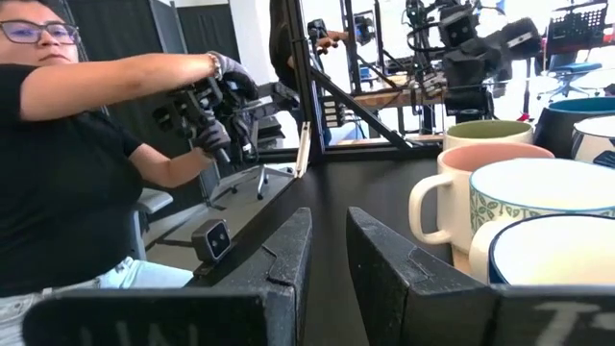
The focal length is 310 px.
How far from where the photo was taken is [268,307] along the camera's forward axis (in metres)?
0.039

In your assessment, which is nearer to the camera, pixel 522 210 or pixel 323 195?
pixel 522 210

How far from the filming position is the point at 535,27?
46.5 cm

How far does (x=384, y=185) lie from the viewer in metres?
0.523

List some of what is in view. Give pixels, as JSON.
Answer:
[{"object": "black shirt", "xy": [66, 164]}]

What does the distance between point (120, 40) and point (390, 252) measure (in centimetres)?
148.9

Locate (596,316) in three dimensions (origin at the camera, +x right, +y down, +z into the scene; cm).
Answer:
(3.3, 1.6, 3.5)

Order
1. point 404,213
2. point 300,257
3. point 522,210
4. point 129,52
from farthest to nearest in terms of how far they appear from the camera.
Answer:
1. point 129,52
2. point 404,213
3. point 522,210
4. point 300,257

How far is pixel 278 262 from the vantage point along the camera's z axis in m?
0.068

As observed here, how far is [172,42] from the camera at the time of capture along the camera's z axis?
1.386 metres

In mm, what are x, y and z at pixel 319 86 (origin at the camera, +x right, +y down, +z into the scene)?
(27, -179, 636)

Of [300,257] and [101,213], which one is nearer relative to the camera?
[300,257]

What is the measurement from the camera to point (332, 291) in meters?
0.318

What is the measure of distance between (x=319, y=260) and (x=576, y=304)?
34.3 cm

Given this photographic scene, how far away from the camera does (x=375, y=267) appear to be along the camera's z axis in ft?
0.250

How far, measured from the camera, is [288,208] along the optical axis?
1.642ft
